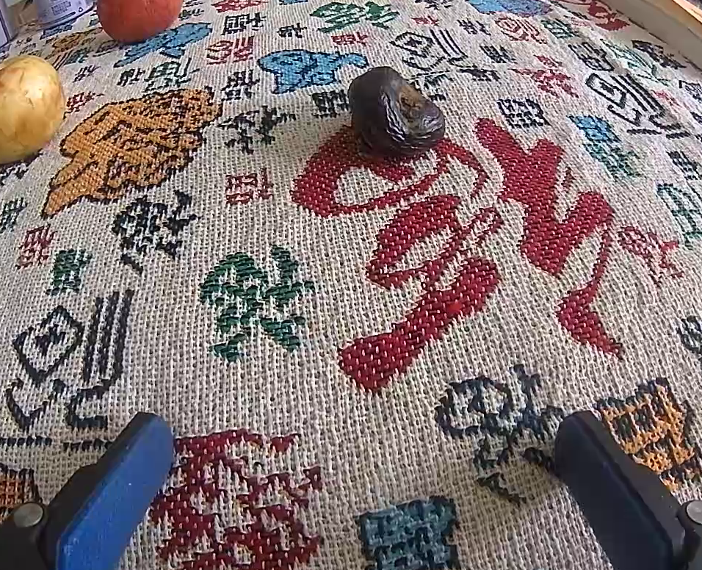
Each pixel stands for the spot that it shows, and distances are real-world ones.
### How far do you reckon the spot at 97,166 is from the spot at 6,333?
89 millimetres.

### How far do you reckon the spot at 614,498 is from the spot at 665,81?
288 millimetres.

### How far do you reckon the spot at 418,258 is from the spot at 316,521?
83 millimetres.

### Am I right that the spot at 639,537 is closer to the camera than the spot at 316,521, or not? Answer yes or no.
Yes.

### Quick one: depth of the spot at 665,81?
227 millimetres.

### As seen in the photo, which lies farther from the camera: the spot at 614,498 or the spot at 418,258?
The spot at 418,258.

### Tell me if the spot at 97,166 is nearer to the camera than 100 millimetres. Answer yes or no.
No.

